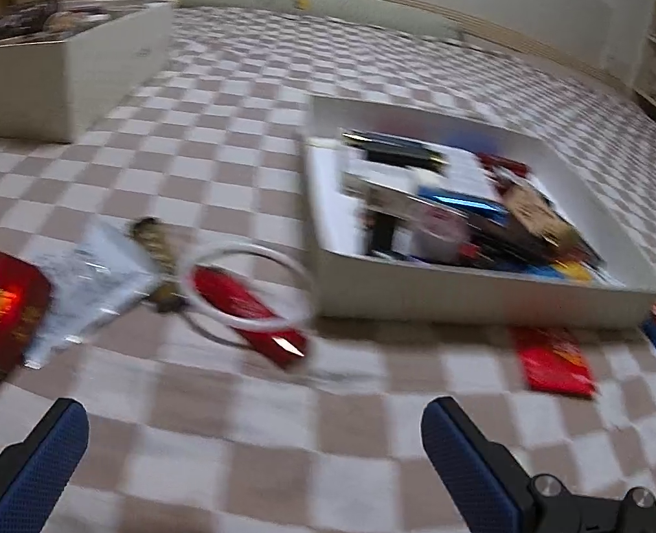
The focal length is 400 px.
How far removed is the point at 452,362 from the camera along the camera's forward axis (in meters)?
0.226

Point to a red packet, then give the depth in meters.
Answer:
[555,361], 0.233 meters

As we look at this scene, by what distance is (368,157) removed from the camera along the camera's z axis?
0.354m

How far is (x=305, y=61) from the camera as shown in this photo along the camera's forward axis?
0.639 meters

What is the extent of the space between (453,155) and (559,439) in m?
0.295

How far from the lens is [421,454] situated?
6.91 inches

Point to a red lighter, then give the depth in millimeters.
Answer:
(248, 313), 213 millimeters

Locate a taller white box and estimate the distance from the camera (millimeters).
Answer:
[41,69], 277 millimeters

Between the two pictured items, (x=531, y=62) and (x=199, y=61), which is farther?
(x=531, y=62)

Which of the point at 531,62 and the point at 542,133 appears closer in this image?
the point at 542,133

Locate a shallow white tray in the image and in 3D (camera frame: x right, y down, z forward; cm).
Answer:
(482, 293), at (9.4, 1.5, 22.7)

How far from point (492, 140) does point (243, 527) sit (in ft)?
1.540

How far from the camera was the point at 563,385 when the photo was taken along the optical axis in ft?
0.711

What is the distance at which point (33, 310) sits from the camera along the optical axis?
156 millimetres

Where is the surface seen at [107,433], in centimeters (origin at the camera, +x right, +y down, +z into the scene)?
(-9.4, 7.4, 14.4)

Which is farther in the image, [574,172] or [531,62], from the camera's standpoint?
[531,62]

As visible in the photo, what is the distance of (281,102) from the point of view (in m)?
0.480

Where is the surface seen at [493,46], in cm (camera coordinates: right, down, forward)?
(60.3, -74.7, 114.3)

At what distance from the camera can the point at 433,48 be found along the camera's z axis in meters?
0.932

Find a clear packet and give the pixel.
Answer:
[100, 276]

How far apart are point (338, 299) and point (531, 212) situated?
22.3cm

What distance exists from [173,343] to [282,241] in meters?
0.115
